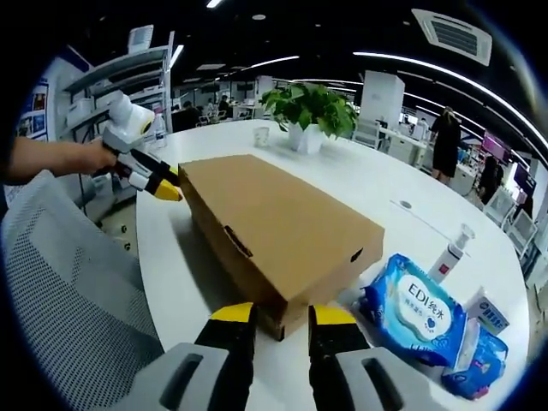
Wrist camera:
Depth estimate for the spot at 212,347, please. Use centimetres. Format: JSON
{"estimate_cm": 6.0}
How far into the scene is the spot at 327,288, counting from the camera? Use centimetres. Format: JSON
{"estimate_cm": 12.9}
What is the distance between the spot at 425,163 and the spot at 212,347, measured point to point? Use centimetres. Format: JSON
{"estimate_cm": 330.0}
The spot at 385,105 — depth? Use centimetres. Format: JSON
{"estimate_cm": 374.0}
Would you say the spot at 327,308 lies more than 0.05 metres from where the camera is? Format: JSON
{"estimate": true}
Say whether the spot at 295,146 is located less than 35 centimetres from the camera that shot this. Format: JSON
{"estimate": false}
